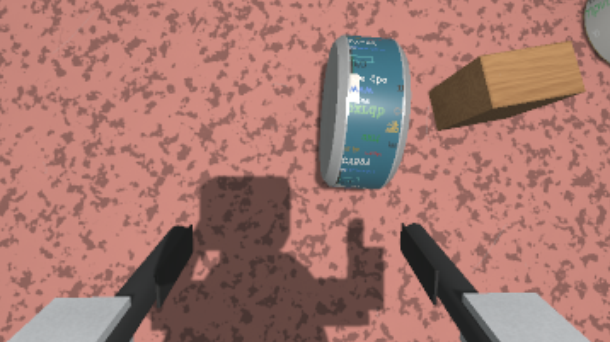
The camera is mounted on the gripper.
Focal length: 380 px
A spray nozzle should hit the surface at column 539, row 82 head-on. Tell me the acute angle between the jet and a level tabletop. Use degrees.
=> 90
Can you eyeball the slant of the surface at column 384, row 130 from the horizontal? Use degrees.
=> 22
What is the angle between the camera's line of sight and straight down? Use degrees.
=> 5
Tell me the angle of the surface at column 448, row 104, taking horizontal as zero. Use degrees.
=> 90
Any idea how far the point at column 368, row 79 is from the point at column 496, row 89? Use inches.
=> 3
